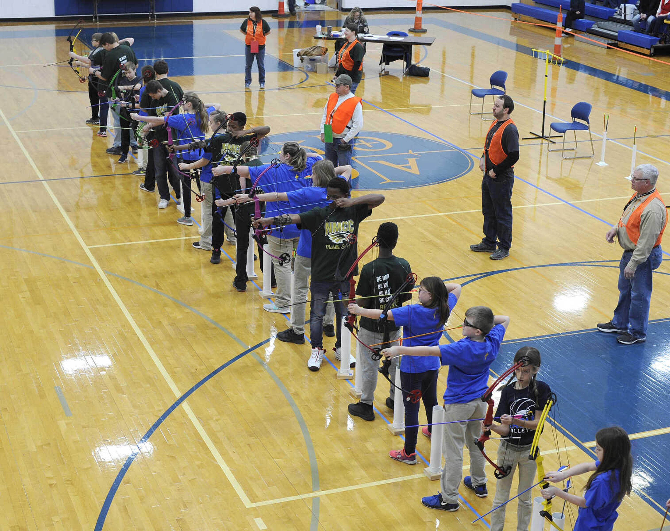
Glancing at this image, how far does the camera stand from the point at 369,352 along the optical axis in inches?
266

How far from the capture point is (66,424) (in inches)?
265

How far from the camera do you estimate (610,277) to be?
977 cm

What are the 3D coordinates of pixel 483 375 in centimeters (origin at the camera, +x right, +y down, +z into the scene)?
(106, 78, 573)

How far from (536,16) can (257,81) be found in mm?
12592

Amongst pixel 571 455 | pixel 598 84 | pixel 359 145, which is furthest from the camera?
pixel 598 84

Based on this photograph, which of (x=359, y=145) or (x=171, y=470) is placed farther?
(x=359, y=145)

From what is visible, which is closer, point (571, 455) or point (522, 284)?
point (571, 455)

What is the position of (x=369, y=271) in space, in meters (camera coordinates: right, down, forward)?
(0.28, 0.05, 6.39)

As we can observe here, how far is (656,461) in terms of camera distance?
21.4ft

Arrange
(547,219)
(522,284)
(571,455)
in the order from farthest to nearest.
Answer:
(547,219), (522,284), (571,455)

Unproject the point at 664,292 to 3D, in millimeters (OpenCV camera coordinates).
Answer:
(3875, 315, 9445)

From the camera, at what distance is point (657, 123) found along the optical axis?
16.2 metres

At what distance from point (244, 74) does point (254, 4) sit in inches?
347

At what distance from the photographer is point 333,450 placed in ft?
21.5

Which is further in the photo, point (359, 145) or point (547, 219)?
point (359, 145)

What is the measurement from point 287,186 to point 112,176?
18.0 feet

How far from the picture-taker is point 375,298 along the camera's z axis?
640cm

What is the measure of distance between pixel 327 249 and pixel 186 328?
199 centimetres

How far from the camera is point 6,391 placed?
7.11m

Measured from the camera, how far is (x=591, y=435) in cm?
685

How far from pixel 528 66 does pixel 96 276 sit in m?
14.9

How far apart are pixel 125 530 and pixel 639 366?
5.11 meters
